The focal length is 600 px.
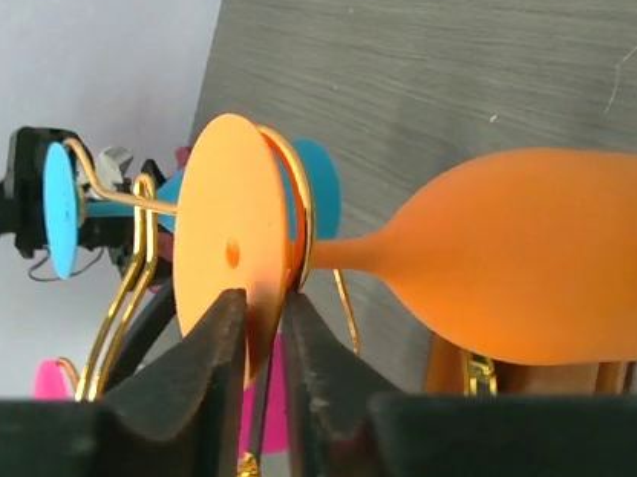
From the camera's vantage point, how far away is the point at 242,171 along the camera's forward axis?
6.00 inches

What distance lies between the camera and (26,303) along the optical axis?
33.55 inches

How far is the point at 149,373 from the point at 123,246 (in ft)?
2.048

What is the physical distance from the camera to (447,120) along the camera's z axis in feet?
1.535

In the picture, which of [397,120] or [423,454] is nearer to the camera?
[423,454]

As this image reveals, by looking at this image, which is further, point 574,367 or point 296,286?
point 574,367

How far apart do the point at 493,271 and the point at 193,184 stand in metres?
0.089

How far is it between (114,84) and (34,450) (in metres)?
0.834

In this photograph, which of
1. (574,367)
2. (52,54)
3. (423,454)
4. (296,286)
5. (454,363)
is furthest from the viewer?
(52,54)

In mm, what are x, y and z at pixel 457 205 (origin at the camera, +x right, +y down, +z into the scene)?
(37, -9, 166)

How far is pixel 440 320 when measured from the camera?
168 millimetres

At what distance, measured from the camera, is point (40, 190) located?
0.619 m

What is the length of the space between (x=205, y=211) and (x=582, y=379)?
0.942ft

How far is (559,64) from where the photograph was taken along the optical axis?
398mm

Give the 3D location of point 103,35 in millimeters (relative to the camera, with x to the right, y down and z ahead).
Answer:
(-280, -265, 758)

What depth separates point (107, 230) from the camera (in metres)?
0.658

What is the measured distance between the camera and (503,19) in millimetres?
433

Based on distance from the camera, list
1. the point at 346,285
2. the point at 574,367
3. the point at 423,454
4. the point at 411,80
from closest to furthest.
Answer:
the point at 423,454 < the point at 574,367 < the point at 411,80 < the point at 346,285

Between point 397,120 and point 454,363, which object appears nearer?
point 454,363

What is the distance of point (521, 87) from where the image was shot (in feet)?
1.378

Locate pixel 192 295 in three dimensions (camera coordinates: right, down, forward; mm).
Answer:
(-37, 17, 174)

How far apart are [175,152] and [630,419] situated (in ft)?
2.733

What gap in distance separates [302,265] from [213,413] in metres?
0.067
